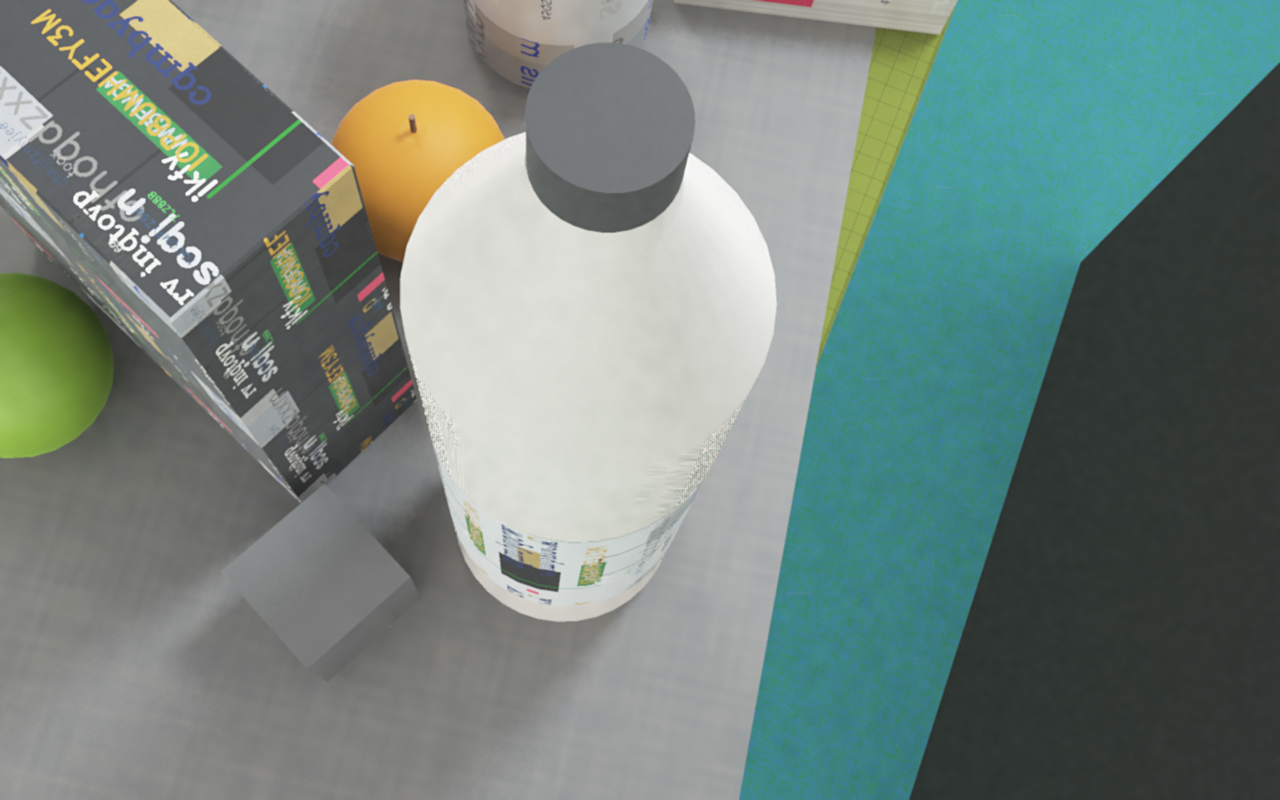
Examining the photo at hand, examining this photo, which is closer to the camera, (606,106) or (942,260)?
(606,106)

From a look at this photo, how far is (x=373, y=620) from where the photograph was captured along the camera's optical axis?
1.538ft

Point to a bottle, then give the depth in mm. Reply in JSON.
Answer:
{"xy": [584, 333], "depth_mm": 257}

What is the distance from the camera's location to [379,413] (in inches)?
19.78

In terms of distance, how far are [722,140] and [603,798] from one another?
28.9 centimetres

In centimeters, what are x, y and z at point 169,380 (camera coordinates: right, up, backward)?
(-19.2, 0.8, -52.3)

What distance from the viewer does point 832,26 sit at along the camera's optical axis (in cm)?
60.2

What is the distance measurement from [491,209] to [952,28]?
55.78 inches

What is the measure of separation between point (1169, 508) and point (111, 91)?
79.8cm

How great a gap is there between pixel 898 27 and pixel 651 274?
15.76 inches

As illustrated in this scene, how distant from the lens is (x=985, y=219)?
147.4cm

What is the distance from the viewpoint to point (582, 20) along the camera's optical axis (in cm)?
52.2

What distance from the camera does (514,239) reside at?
25.1 cm

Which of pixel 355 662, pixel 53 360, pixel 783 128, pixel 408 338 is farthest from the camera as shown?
pixel 783 128

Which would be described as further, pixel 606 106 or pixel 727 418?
pixel 727 418

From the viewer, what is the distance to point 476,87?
0.577 meters

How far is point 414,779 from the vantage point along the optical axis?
0.484m

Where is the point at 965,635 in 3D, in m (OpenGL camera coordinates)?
(0.332, -0.240, -1.307)
